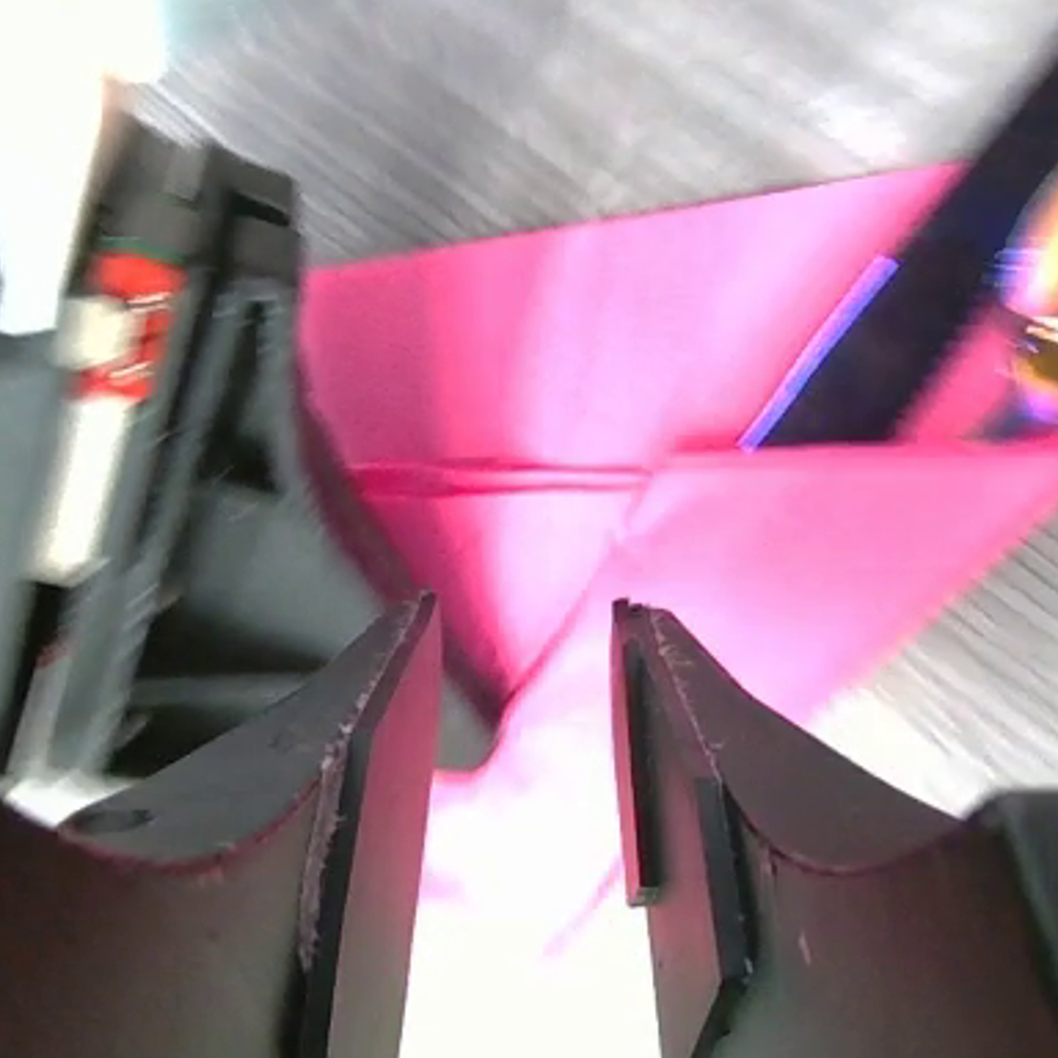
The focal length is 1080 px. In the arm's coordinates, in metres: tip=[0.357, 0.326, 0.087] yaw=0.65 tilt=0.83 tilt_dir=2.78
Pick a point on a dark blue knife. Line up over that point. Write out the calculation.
Dark blue knife: at (877, 351)
Where the gripper would land: (710, 533)
Error right in the picture ≈ 0.030 m
Error up in the picture ≈ 0.036 m
Picture right, in the arm's axes = (cos(yaw), sin(yaw)) = (cos(0.65), sin(0.65)) = (0.796, 0.605)
Picture up, in the arm's axes = (-sin(yaw), cos(yaw)) = (-0.605, 0.796)
Move = error right · picture right + error up · picture up = 0.030 · (0.796, 0.605) + 0.036 · (-0.605, 0.796) = (0.002, 0.047) m
New position = tip + move = (0.357, 0.326) + (0.002, 0.047) = (0.359, 0.373) m
Length of the move = √(0.002² + 0.047²) = 0.047 m
Lined up already (within 0.02 m)? 0.047 ≥ 0.02, so no
